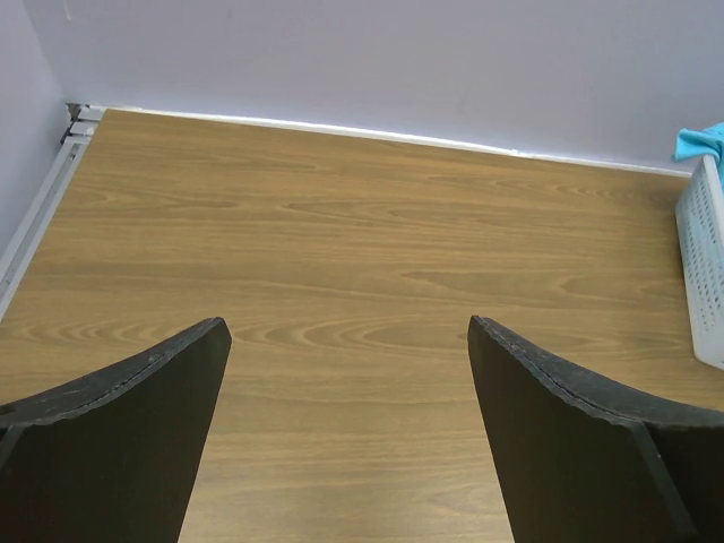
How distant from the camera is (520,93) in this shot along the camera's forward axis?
0.597 m

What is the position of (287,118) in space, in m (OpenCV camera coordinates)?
(-0.106, -0.219, 0.605)

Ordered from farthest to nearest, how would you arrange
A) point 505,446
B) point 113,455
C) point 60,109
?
1. point 60,109
2. point 505,446
3. point 113,455

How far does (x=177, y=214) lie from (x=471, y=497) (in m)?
0.393

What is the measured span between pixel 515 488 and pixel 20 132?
592 millimetres

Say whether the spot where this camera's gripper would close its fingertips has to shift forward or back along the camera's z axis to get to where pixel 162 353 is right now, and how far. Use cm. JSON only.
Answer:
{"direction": "back", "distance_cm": 4.3}

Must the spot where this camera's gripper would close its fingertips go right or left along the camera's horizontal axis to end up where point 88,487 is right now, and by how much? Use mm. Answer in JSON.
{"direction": "left", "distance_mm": 41}

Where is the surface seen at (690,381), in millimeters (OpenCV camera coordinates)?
(341, 109, 460)

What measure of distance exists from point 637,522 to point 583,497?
0.010m

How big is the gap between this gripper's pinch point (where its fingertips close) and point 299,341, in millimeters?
266

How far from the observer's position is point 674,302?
52.6cm

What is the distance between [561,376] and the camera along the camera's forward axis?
0.092 metres

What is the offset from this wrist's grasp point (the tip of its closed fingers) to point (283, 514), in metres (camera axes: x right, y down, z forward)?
(-0.054, 0.156, 0.171)

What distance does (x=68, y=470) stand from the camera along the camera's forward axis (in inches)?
2.73

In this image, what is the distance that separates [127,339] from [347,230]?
24.6 centimetres

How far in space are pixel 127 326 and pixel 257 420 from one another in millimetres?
144

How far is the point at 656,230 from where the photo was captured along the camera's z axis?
605mm

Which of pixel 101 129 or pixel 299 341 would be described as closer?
pixel 299 341

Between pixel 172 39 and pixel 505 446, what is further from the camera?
pixel 172 39

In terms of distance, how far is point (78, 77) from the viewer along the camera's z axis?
1.778ft

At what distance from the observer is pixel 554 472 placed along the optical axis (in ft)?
0.273

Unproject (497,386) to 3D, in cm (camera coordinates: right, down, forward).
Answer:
(3.5, 2.9, 11.8)

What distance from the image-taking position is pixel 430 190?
0.567 m

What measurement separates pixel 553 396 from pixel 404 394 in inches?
12.58

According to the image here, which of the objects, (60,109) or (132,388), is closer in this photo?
(132,388)

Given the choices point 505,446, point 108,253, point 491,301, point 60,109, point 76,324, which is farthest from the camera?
point 60,109

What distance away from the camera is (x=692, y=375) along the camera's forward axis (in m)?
0.465
